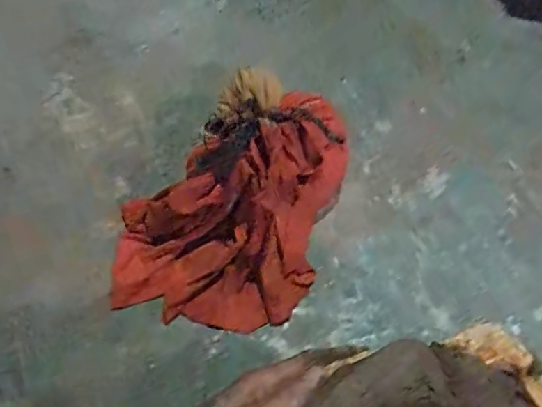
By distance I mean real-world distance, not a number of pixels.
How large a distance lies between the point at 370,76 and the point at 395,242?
0.223 m

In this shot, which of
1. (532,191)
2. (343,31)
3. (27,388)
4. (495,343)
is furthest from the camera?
(343,31)

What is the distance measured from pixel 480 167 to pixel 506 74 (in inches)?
5.79

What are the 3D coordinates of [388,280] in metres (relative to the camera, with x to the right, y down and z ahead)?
(0.120, 0.079, 0.512)

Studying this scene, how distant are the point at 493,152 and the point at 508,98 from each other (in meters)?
0.086

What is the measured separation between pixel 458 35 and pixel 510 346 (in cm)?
45.6

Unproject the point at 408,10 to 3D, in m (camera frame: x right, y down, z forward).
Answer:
(0.187, -0.263, 0.679)

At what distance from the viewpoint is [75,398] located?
18.53 inches

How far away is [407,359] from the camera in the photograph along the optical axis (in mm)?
331

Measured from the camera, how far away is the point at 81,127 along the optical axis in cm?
60.4

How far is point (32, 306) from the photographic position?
0.529m

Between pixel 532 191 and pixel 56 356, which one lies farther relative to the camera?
pixel 532 191

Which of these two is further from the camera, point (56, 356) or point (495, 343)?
point (56, 356)

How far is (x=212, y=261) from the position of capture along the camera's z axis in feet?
1.649

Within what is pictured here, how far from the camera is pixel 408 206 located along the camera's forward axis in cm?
55.3

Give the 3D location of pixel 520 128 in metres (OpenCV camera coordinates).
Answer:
(0.300, -0.090, 0.602)

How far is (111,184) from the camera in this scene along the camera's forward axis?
0.574 meters

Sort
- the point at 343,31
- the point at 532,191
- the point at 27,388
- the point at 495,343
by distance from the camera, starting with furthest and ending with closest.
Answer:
the point at 343,31 → the point at 532,191 → the point at 27,388 → the point at 495,343

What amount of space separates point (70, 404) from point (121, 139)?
0.295 metres

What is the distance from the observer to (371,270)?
519mm

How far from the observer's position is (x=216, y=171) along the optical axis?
0.476m

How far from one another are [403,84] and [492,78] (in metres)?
0.118

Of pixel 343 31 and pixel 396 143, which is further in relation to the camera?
pixel 343 31
